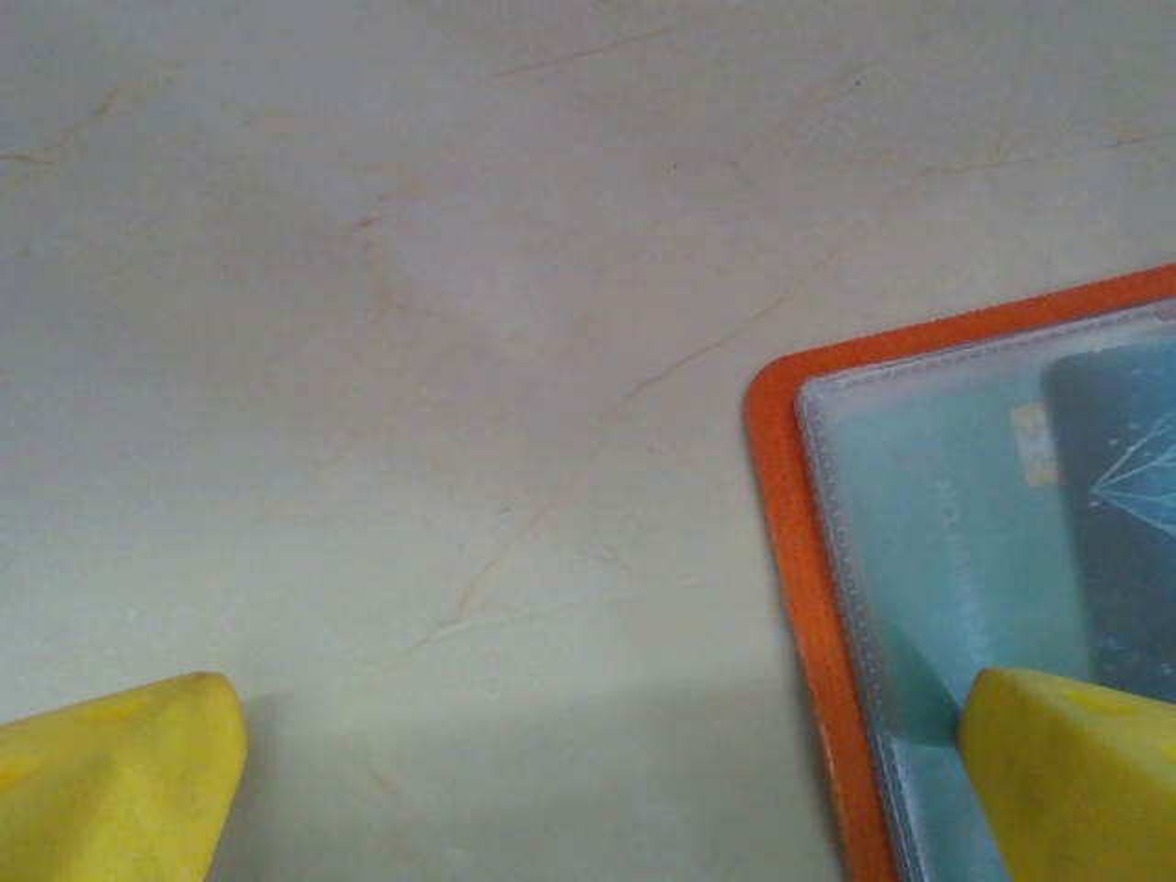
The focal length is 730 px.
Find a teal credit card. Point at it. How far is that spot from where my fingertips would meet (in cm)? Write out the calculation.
Where the fingertips would meet: pixel (601, 708), depth: about 9.4 cm
Teal credit card: pixel (945, 509), depth: about 9.7 cm
Forward = object depth - fingertip depth = 9.7 - 9.4 = 0.3 cm
Right of the fingertips: about 4.7 cm
Down from the fingertips: about -2.5 cm
Straight-line distance = sqrt(forward^2 + right^2 + down^2) = sqrt(0.3^2 + 4.7^2 + (-2.5)^2) = 5.3 cm
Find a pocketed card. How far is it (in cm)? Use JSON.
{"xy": [1112, 395], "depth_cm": 9.7}
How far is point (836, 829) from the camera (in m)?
0.100
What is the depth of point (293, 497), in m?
0.102
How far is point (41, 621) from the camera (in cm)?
10.4
